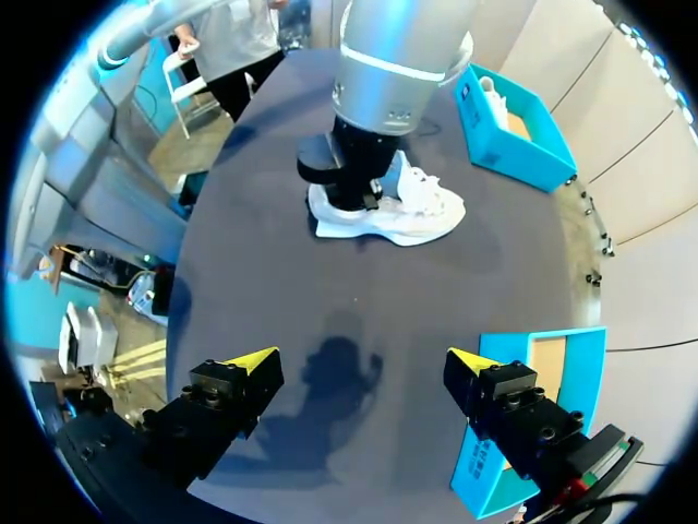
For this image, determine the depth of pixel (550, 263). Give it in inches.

17.5 inches

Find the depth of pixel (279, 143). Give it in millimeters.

465 millimeters

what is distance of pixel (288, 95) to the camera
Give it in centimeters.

51.6 centimeters

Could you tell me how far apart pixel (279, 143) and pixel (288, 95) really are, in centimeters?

22.4 centimeters

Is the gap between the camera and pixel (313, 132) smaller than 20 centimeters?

No

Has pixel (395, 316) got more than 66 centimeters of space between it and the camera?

No

